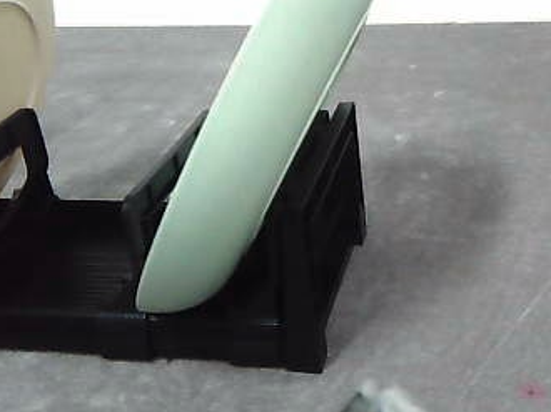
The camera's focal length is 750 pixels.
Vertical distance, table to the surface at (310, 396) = 0.000 m
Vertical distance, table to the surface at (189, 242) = 0.088 m
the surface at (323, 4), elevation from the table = 0.154 m
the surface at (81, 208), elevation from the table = 0.016 m
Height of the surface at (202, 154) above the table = 0.120 m
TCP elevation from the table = 0.122 m
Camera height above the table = 0.217 m
